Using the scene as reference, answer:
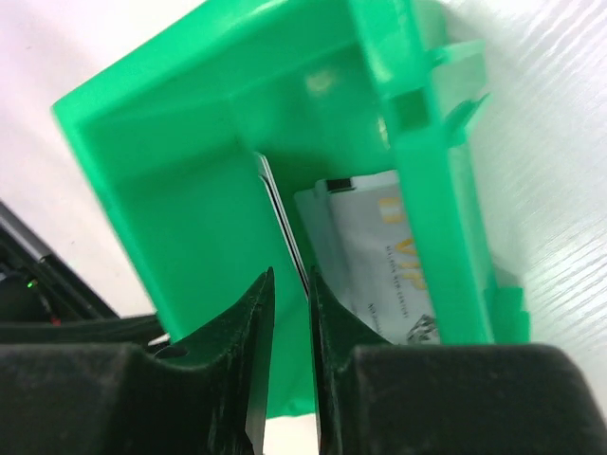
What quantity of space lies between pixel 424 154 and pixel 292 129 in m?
0.10

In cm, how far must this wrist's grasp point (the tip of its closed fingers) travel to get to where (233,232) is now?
3.5

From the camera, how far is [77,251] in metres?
0.33

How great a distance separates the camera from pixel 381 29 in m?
0.07

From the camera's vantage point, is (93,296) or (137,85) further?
(93,296)

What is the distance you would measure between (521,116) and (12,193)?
410 mm

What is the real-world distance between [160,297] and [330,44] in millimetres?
112

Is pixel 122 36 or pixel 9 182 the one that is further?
pixel 9 182

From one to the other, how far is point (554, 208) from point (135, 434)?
0.474ft

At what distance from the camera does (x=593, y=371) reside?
0.15 metres

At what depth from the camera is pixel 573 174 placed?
0.12 metres

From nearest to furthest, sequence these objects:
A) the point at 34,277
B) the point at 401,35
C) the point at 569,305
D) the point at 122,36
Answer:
the point at 401,35
the point at 569,305
the point at 122,36
the point at 34,277

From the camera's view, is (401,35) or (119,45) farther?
(119,45)

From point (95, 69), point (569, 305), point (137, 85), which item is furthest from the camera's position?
point (95, 69)

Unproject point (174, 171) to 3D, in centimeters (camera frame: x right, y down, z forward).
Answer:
(-5.0, -2.2, 14.1)

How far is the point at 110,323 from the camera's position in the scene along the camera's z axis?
0.485 ft

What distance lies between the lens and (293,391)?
18.3cm

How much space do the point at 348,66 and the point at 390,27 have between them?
74mm

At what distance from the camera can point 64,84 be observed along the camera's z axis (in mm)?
236

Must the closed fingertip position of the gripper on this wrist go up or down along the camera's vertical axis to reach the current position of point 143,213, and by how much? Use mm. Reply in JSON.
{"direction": "up", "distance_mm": 25}

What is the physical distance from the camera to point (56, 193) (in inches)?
11.92

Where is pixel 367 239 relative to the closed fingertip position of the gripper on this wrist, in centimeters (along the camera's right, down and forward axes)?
(3.5, -1.5, 2.5)

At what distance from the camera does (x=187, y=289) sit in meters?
0.14

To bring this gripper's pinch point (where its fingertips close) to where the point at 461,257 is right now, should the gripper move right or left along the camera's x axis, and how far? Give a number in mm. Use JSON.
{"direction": "right", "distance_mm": 42}

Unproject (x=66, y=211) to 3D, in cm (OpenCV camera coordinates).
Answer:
(-19.9, -1.5, 30.7)

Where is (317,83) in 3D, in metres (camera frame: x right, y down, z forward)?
(0.005, -0.060, 0.152)

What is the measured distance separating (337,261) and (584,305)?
10.2cm
